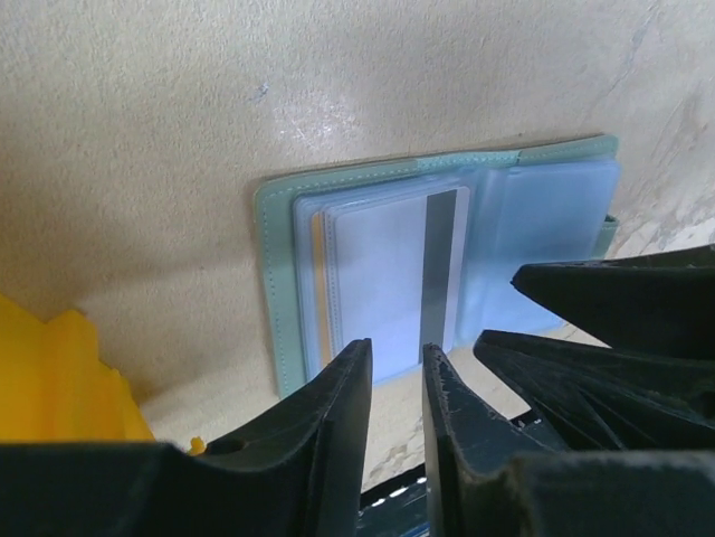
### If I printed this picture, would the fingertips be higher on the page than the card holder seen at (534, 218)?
No.

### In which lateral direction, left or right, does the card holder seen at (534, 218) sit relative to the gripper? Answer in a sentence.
For alignment with the card holder seen at (534, 218), the direction of travel is right.

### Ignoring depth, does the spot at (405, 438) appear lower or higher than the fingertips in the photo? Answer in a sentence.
In the photo, the spot at (405, 438) appears lower than the fingertips.

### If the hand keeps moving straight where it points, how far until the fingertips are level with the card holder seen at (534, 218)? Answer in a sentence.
Counting only the direction the gripper points, the card holder seen at (534, 218) is ahead of the jaw tips by 7.3 cm.

